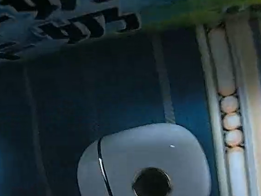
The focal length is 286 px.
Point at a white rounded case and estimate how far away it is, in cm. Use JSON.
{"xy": [144, 178], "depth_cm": 11.7}
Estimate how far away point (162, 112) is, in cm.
11.6
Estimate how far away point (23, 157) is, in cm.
12.7
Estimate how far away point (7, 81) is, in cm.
12.3
